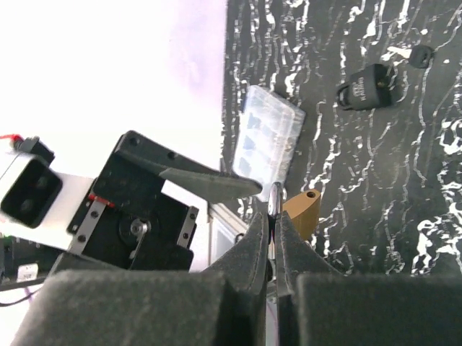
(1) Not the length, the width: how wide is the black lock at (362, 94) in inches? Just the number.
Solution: 2.1
